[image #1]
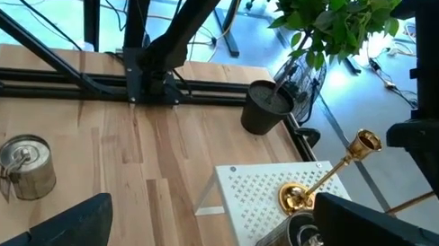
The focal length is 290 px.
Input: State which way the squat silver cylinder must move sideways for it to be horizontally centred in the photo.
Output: right
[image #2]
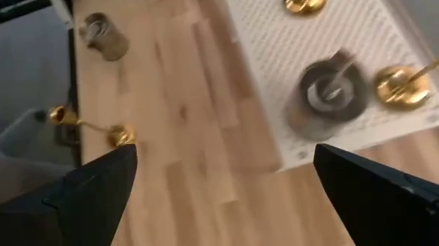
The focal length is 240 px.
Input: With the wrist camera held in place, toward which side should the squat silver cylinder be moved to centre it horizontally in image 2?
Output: left
